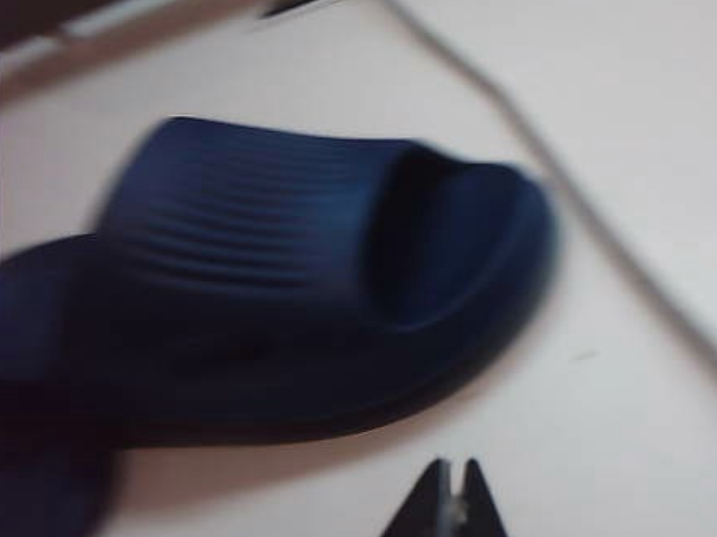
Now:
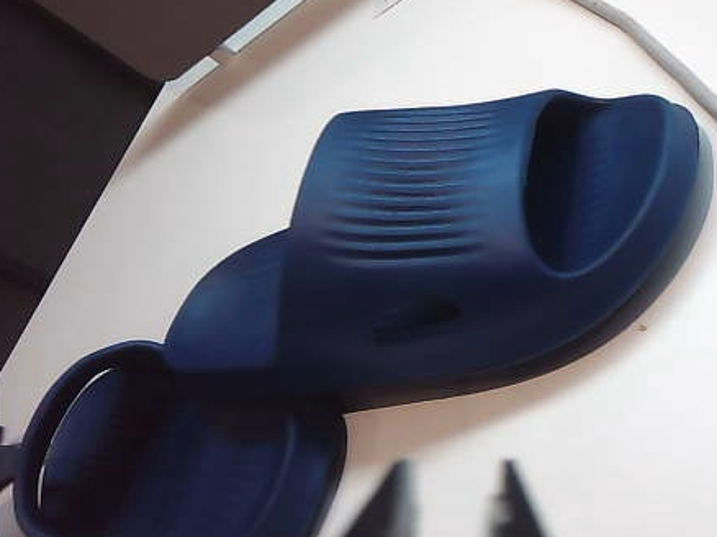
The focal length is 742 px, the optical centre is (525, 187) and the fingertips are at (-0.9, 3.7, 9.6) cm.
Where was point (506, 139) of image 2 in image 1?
[354, 179]
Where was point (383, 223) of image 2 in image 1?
[202, 241]
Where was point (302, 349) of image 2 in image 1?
[82, 365]
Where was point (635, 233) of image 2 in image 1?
[475, 296]
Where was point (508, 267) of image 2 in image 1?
[333, 310]
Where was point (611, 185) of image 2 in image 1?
[457, 245]
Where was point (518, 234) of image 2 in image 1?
[349, 278]
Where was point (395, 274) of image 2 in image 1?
[205, 298]
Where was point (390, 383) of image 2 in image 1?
[184, 419]
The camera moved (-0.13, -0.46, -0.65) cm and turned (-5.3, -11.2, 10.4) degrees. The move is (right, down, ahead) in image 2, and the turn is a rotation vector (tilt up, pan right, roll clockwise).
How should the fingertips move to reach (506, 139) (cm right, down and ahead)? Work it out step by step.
Same point in image 1: (354, 179)
Lens distortion: small, but the shift is too small to rely on once the turn is undone
Estimated depth ≈ 28.8 cm
Right of the camera = (x - centre x) · depth / focal length = (506 - 525) · 28.8 / 742 = -0.7 cm
Down from the camera = (y - centre y) · depth / focal length = (139 - 187) · 28.8 / 742 = -1.9 cm
Offset = (right, down, depth) - fingertips = (-0.7, -1.9, 28.8) - (-0.9, 3.7, 9.6) = (0.2, -5.6, 19.2) cm
Would closing now pinch that exact spot? no
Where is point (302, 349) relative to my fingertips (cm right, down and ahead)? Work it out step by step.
Same point in image 1: (82, 365)
Lens distortion: small, but the shift is too small to rely on once the turn is undone
Estimated depth ≈ 29.6 cm
Right of the camera = (x - centre x) · depth / focal length = (302 - 525) · 29.6 / 742 = -8.9 cm
Down from the camera = (y - centre y) · depth / focal length = (349 - 187) · 29.6 / 742 = 6.5 cm
Offset = (right, down, depth) - fingertips = (-8.9, 6.5, 29.6) - (-0.9, 3.7, 9.6) = (-8.0, 2.8, 20.0) cm
Would closing now pinch that exact spot? no
